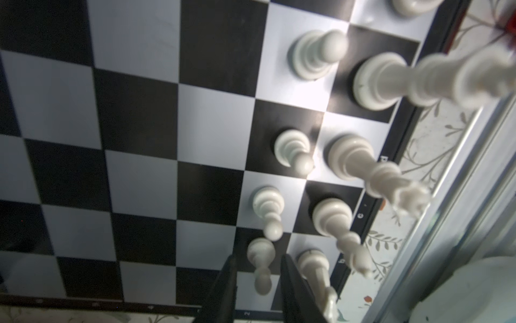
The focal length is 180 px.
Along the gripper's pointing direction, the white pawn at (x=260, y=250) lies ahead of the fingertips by 0.7 centimetres.
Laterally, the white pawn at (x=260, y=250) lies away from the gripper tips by 0.2 centimetres to the right.
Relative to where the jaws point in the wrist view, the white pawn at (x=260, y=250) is 0.3 centimetres up.
